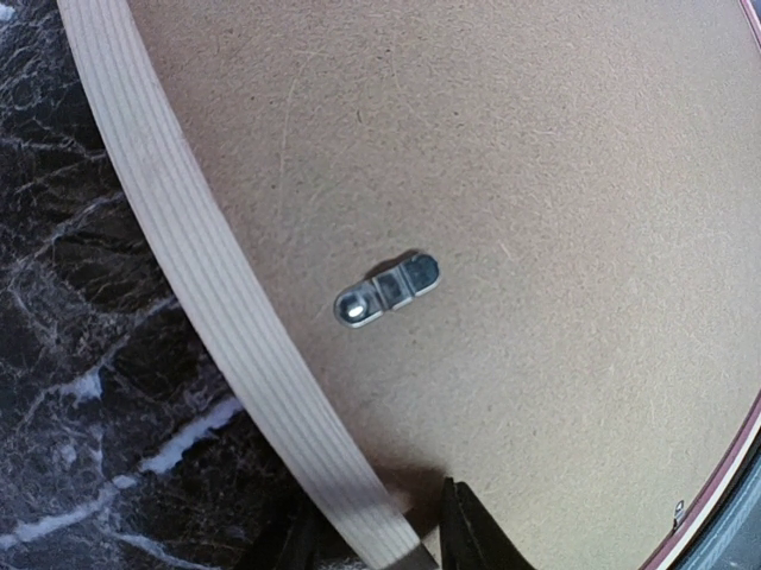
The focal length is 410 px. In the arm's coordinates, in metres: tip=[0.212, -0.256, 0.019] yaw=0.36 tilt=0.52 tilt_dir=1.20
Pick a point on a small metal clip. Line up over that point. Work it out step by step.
Small metal clip: at (389, 290)
Going straight down, the gripper lands at: (379, 502)
Error right in the image ≈ 0.004 m
Error up in the image ≈ 0.053 m
Image right, in the arm's axes = (cos(yaw), sin(yaw)) = (cos(0.36), sin(0.36)) = (0.936, 0.352)
Image up, in the arm's axes = (-sin(yaw), cos(yaw)) = (-0.352, 0.936)
Move = error right × image right + error up × image up = 0.004 × (0.936, 0.352) + 0.053 × (-0.352, 0.936) = (-0.015, 0.051) m
New position = tip + move = (0.212, -0.256) + (-0.015, 0.051) = (0.197, -0.205) m
Distance to move = √((-0.015)² + 0.051²) = 0.053 m
Already lined up (within 0.02 m)? 0.053 ≥ 0.02, so no
